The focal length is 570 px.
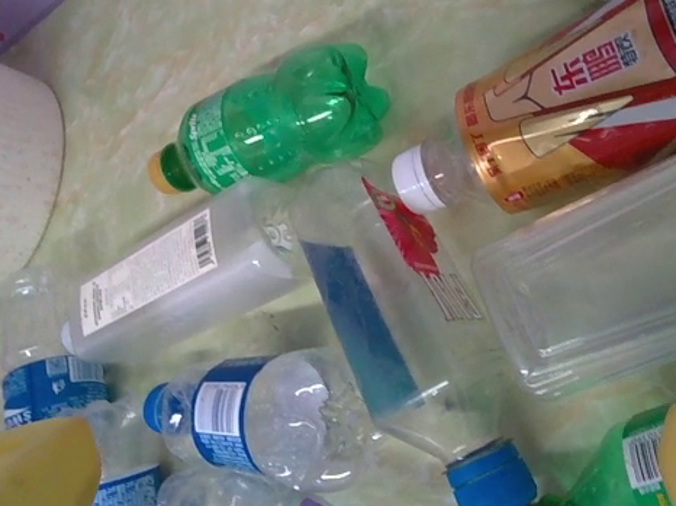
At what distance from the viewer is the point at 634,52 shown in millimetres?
177

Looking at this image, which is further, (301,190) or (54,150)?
(54,150)

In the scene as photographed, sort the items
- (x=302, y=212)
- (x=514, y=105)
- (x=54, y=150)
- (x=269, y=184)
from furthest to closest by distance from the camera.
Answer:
1. (x=54, y=150)
2. (x=269, y=184)
3. (x=302, y=212)
4. (x=514, y=105)

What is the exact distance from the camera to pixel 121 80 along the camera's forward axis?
1.586 feet

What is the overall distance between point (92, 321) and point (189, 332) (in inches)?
2.33

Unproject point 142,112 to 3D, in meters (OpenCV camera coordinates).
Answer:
(-0.157, -0.113, 0.455)

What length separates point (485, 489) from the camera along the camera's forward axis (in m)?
0.210

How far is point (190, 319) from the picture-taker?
330 mm

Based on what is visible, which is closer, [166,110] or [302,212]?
[302,212]

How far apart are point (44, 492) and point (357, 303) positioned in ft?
0.531

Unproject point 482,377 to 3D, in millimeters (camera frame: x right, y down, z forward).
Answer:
(56, 49, 221)

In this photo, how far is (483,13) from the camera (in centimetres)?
27.7

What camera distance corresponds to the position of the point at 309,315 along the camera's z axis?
32.3 cm

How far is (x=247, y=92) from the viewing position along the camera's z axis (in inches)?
11.46

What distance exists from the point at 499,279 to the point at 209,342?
0.232 m

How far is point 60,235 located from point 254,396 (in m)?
0.329

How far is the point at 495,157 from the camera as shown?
20.7 centimetres

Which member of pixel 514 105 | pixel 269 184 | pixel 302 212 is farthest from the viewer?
pixel 269 184

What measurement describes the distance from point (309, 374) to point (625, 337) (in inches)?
5.25

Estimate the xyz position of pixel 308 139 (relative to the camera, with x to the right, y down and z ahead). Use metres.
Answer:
(-0.015, -0.057, 0.281)

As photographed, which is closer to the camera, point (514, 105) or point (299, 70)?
point (514, 105)

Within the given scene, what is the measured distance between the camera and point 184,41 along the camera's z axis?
0.433 meters
